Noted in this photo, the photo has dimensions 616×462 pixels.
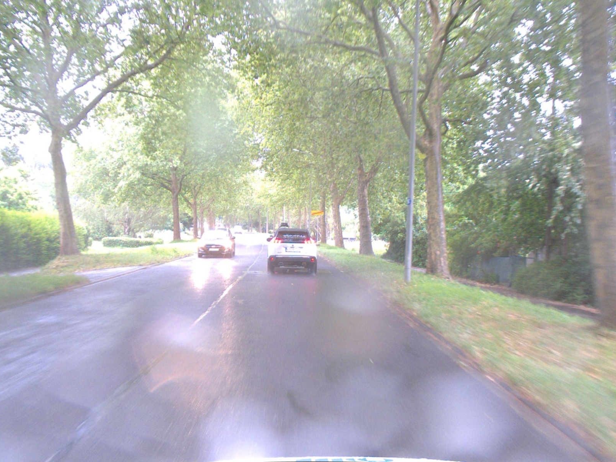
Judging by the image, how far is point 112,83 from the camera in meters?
29.6

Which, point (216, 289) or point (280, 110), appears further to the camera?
point (280, 110)

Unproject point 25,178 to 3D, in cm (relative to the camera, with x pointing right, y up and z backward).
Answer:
(-2144, 377, -4730)

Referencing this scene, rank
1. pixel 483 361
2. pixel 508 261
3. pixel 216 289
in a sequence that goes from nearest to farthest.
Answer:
pixel 483 361
pixel 216 289
pixel 508 261

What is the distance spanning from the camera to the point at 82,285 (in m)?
16.0

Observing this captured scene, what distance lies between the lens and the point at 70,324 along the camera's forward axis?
32.2ft

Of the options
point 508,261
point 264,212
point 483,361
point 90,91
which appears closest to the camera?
point 483,361

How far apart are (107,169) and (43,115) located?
89.9 ft

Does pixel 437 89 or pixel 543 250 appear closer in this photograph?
pixel 437 89

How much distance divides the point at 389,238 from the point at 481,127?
3444 cm

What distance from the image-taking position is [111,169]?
4955 cm

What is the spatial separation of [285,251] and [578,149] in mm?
10507

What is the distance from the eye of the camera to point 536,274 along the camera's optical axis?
2426 centimetres

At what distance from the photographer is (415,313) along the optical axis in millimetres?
11243

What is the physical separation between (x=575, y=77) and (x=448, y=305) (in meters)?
9.24

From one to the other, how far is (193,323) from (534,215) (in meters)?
20.3

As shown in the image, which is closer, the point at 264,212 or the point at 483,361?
the point at 483,361

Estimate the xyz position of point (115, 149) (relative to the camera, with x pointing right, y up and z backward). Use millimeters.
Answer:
(-15452, 6283, -50082)

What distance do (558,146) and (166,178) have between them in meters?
42.5

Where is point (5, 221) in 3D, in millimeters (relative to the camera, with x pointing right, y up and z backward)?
(-14111, 437, -29125)

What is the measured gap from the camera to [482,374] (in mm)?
6904

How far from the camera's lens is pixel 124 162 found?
48888 millimetres

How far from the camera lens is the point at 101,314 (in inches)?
423
